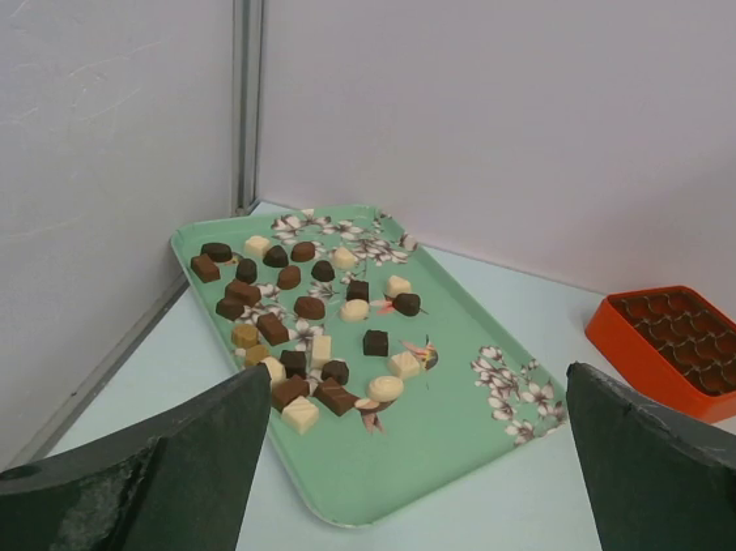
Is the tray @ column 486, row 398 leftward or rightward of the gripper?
right

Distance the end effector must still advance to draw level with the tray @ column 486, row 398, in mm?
194 mm

